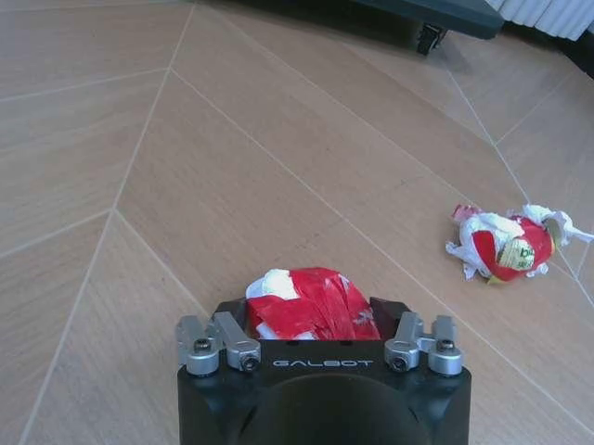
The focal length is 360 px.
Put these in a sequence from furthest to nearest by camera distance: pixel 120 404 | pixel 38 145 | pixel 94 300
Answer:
pixel 38 145
pixel 94 300
pixel 120 404

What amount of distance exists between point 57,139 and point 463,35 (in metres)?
0.770

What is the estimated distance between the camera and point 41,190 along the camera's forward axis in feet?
0.791

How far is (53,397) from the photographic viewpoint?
172 mm

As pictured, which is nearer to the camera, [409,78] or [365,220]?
[365,220]

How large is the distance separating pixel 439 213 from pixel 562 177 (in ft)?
0.793

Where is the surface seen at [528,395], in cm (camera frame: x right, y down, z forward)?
(15.9, 11.5, 24.2)

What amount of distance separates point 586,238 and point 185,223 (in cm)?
28.5

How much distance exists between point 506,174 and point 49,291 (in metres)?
0.456

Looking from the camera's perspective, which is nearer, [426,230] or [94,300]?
[94,300]

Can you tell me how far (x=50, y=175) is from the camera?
25.1 centimetres

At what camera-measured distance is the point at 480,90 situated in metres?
0.569

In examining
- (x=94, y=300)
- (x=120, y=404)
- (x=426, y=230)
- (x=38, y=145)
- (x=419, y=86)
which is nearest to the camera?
(x=120, y=404)

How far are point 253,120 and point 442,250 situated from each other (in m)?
0.212

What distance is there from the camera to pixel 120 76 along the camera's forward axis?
1.123ft

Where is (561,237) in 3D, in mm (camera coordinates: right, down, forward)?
(209, 10, 279)

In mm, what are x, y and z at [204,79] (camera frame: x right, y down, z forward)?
(-91, -153, 378)

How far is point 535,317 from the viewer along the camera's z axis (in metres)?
0.290

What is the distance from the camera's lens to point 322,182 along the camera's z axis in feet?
1.062

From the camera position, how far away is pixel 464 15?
51.4cm

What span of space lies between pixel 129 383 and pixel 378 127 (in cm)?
34.7

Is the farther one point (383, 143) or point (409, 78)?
point (409, 78)

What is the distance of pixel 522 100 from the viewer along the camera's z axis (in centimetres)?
59.4
